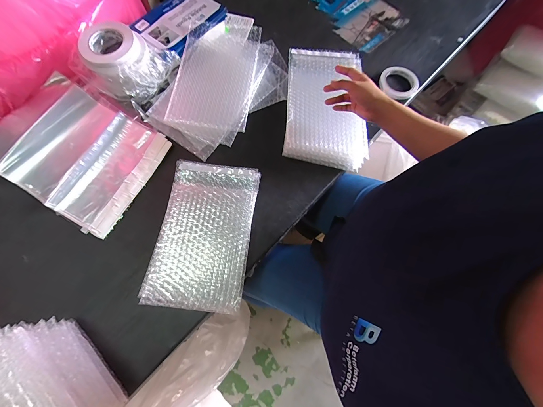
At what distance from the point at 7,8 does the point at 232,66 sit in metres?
0.449

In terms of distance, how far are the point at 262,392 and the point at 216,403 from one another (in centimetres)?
19.5

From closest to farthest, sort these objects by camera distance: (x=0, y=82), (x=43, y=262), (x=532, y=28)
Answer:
(x=43, y=262) → (x=0, y=82) → (x=532, y=28)

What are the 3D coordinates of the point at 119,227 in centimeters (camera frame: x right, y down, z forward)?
(-32.7, 5.1, 53.7)

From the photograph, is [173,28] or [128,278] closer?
[128,278]

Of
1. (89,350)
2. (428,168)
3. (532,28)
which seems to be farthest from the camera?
(532,28)

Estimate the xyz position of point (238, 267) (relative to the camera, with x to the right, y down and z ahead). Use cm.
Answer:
(-6.8, 12.9, 50.5)

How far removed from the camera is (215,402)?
1020mm

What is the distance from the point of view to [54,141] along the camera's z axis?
0.604m

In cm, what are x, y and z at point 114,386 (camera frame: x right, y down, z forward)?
(-27.6, 32.2, 43.9)

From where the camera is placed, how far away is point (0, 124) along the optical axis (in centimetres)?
61.3

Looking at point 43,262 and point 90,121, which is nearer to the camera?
point 43,262

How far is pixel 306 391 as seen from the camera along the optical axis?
3.544ft

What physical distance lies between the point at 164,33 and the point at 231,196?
0.479m

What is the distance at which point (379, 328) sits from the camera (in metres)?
0.226

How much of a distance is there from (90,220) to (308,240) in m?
0.827

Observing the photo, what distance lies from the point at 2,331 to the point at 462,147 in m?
0.656

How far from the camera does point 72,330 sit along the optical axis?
459mm

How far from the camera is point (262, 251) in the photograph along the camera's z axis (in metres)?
0.532

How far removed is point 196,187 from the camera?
0.557 meters

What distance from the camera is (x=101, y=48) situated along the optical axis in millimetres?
593

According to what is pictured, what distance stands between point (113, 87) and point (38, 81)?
17.5 centimetres

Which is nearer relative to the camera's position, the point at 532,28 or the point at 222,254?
the point at 222,254
